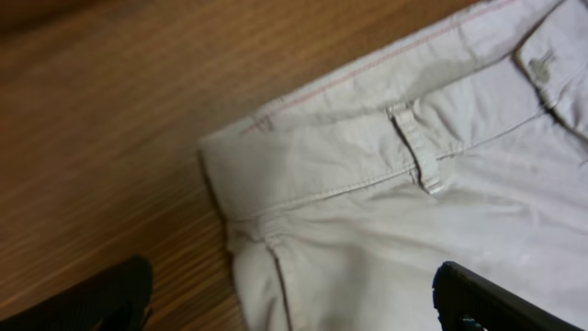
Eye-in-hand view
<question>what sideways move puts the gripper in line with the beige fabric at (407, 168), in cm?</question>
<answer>Right by 6.8 cm.</answer>
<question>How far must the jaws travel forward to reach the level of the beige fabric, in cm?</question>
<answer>Approximately 9.0 cm.</answer>
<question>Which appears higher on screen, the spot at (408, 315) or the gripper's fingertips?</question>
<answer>The gripper's fingertips.</answer>
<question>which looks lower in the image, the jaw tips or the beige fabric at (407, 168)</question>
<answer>The jaw tips.</answer>
